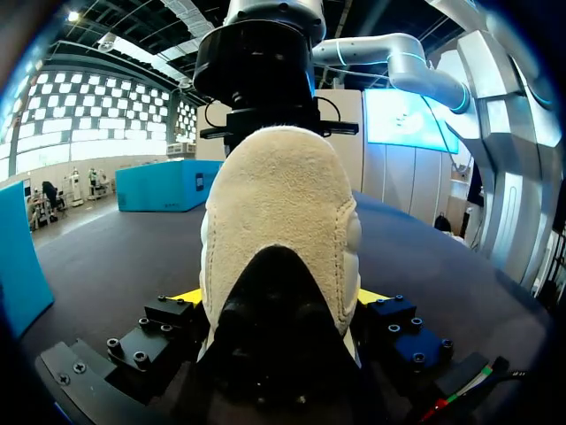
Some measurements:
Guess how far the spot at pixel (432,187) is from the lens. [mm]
2022
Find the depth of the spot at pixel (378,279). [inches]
7.3
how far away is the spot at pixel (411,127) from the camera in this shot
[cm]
139.7
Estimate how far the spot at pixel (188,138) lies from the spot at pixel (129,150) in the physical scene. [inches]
95.0
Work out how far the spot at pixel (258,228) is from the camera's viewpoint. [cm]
7.4
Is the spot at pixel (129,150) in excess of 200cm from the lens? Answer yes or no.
yes
